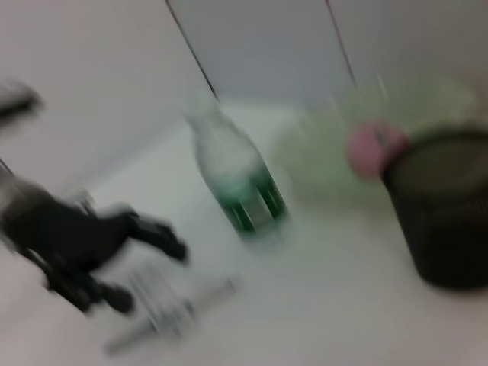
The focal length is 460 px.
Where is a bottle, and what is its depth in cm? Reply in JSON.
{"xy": [239, 183], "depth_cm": 42.5}
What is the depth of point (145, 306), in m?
0.515
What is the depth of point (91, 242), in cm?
38.7
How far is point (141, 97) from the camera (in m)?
0.882
